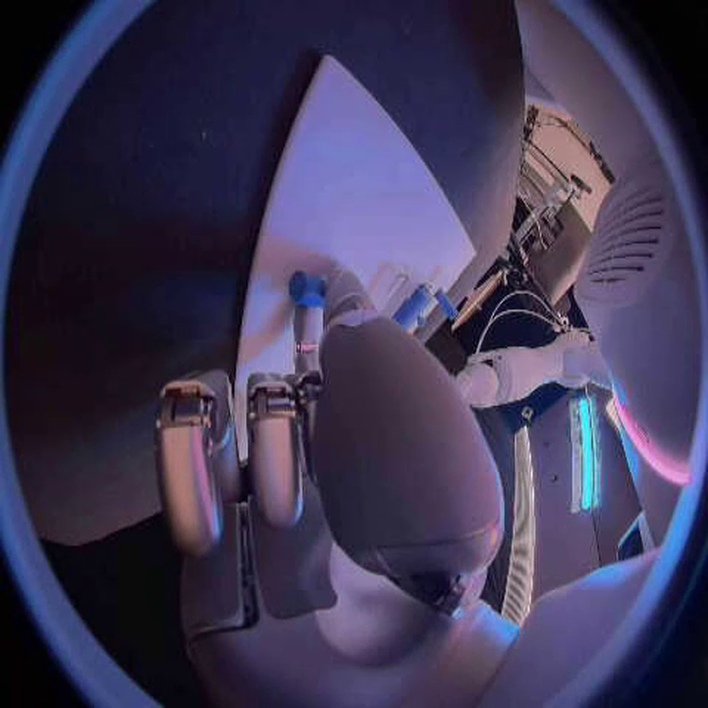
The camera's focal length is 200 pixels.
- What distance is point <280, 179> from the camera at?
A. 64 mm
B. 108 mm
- A
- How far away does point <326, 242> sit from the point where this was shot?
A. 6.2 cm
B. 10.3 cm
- B
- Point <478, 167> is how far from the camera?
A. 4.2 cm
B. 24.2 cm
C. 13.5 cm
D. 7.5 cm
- C
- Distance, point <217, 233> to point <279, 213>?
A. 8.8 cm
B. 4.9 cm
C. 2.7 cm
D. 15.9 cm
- C
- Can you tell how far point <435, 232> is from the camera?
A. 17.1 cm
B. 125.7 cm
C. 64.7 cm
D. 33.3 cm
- A
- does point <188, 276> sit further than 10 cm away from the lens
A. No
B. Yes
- A
